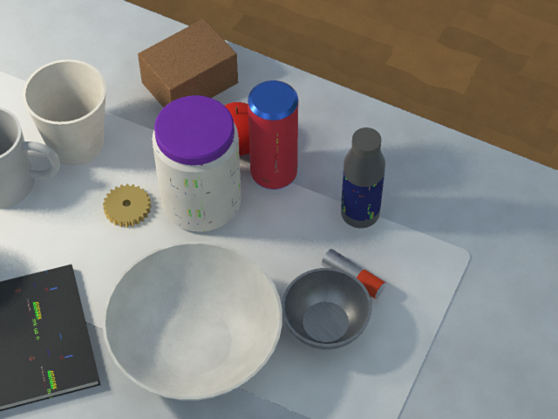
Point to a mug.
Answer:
[19, 161]

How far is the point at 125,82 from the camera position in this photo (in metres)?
1.516

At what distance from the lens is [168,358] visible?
1305 millimetres

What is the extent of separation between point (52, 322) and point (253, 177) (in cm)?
27.8

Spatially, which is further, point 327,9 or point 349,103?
point 327,9

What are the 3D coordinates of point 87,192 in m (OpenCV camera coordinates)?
(-0.215, -0.019, 1.426)

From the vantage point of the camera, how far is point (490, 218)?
140.6cm

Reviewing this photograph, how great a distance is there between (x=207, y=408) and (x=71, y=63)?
416 mm

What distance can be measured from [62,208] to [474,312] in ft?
1.530

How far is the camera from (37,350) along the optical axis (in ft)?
4.273

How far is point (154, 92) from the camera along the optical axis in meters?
1.493

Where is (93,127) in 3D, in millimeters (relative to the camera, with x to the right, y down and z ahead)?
(-203, -90, 1394)

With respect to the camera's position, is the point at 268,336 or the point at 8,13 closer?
the point at 268,336

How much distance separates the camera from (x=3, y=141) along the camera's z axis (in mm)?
1431

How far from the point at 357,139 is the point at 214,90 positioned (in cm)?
25.9

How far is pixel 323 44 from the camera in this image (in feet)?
9.042

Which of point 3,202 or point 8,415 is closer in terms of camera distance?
point 8,415

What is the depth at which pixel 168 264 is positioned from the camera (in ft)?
4.360

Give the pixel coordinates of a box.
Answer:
[188, 65]
